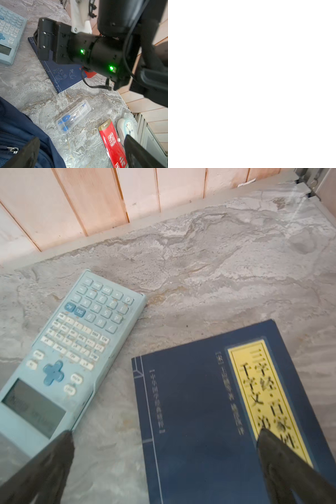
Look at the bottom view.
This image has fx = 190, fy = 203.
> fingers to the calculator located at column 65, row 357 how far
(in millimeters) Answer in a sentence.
The calculator located at column 65, row 357 is located 126 mm from the end effector's fingertips.
